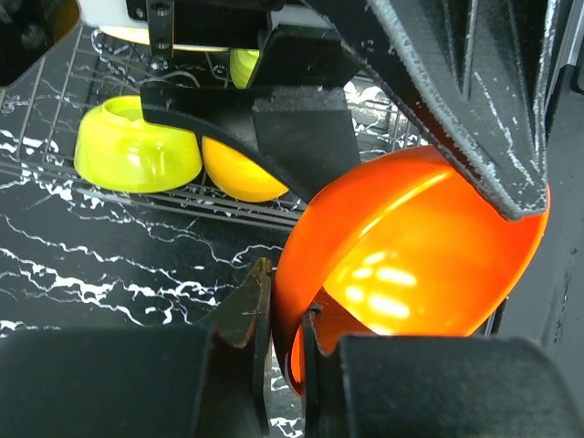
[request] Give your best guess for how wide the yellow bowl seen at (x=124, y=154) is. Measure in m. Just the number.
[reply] 0.099
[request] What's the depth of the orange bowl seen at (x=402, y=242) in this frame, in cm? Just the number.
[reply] 16.6
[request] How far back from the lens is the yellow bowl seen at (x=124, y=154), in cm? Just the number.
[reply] 29.0
